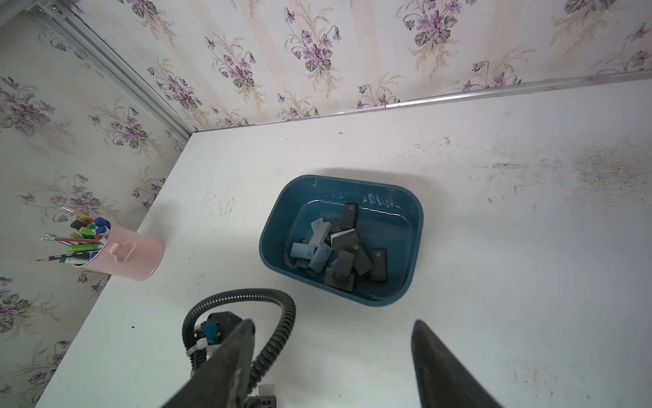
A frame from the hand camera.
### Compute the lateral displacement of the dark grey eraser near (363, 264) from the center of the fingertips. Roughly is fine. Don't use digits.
five centimetres right

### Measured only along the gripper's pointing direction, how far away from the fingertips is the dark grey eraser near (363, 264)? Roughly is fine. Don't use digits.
twenty-one centimetres

